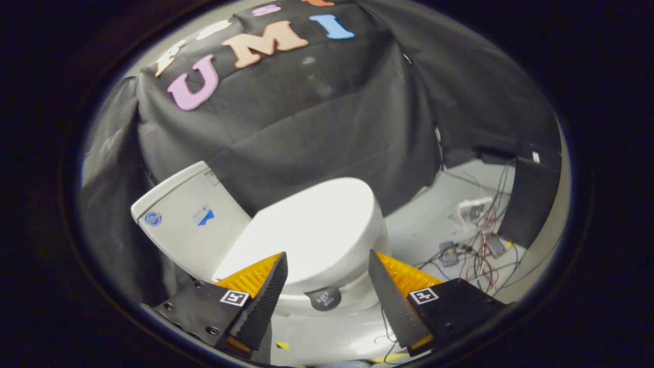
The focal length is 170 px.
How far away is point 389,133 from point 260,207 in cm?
71.7

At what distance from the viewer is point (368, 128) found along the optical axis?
27.30 inches

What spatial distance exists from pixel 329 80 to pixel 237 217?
0.73 m

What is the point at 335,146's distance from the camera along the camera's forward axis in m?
0.70

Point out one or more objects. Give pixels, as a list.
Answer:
- closed toilet lid (311, 230)

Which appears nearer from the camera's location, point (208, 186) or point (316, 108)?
point (208, 186)

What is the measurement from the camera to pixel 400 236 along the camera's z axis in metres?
0.66

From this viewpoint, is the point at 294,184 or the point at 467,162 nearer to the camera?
the point at 294,184

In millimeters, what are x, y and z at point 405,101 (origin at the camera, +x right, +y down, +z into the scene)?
(364, -499, 654)

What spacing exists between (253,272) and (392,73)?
0.98 meters

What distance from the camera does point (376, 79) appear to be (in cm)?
61.4

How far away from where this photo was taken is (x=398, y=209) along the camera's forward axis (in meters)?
0.82

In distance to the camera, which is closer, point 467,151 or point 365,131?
point 365,131

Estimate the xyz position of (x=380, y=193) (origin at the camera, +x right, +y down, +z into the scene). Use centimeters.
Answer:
(23.9, 1.5, 79.0)

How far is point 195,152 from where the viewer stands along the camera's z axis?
558mm

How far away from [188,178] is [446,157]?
127.0 centimetres

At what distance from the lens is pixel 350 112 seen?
656 mm

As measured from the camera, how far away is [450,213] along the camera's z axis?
612 millimetres
